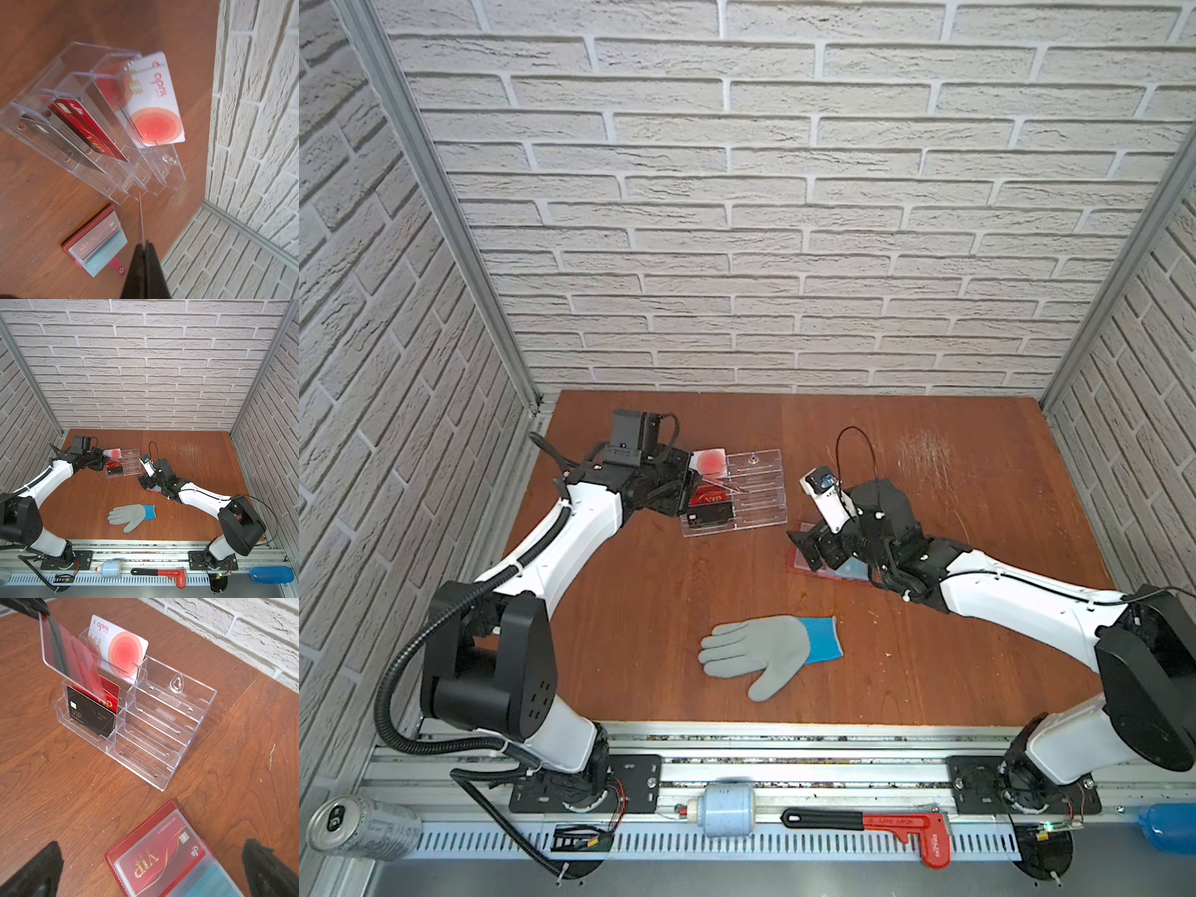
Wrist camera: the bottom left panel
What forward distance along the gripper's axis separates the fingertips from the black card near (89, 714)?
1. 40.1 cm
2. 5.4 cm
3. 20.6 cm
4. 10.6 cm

3

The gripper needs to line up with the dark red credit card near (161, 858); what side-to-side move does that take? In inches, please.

Right by 0.5 in.

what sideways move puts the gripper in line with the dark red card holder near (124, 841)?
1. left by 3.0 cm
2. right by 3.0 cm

1

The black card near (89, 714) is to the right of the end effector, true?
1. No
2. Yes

1

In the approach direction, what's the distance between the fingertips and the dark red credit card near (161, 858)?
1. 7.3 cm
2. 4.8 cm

1

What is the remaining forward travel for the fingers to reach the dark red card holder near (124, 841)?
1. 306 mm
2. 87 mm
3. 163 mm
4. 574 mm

2

